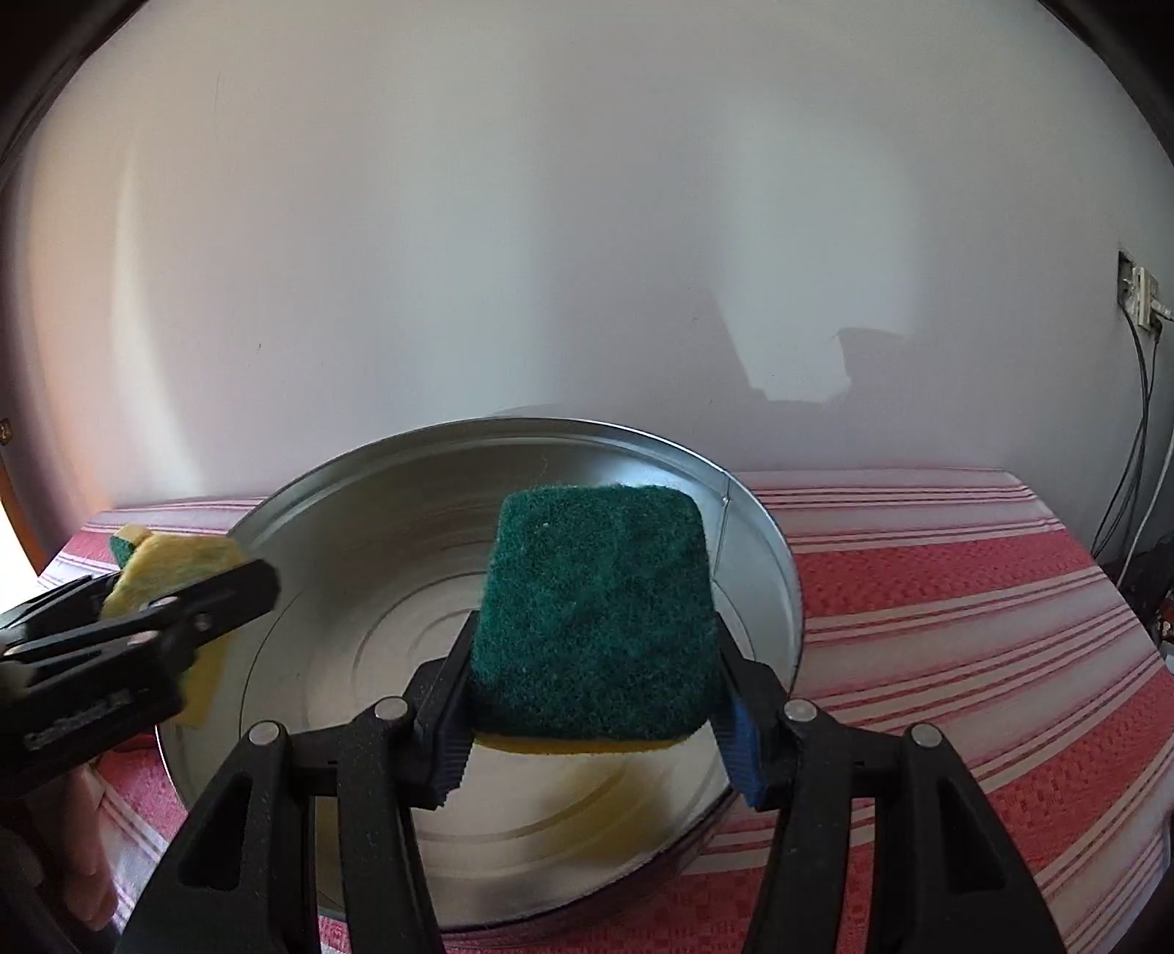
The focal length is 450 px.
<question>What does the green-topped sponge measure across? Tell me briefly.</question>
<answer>Probably around 0.053 m.</answer>
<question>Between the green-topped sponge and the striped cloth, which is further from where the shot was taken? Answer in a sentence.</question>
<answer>The striped cloth is further.</answer>
